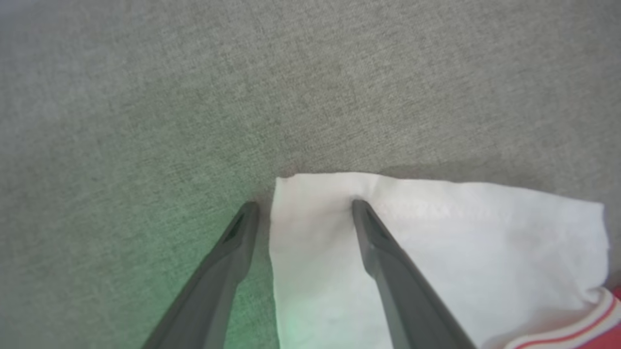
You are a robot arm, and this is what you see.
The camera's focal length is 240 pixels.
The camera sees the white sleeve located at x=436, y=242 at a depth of 9.9cm.
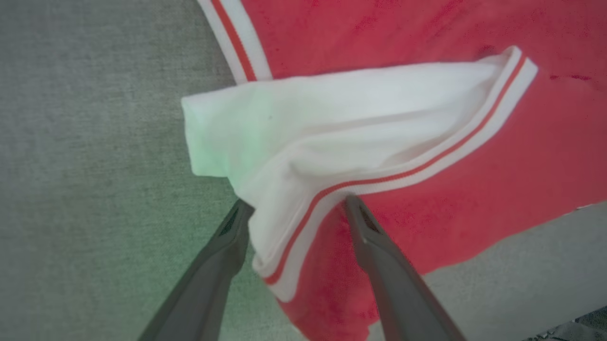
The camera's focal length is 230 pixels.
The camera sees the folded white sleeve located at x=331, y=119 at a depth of 8.9cm.
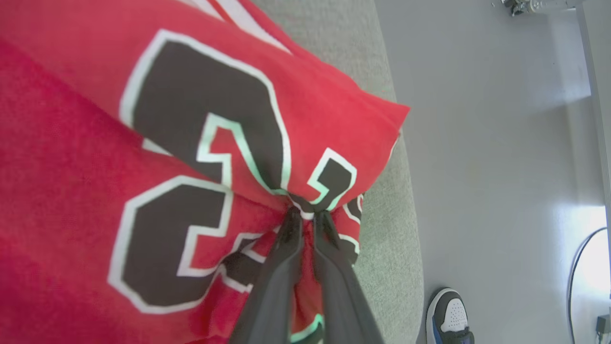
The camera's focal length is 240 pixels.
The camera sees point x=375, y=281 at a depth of 16.1cm.
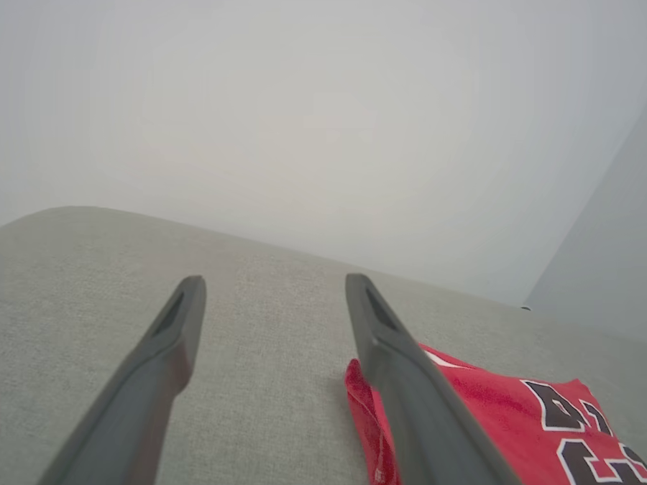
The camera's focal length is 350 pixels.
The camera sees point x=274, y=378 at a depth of 28.1cm.
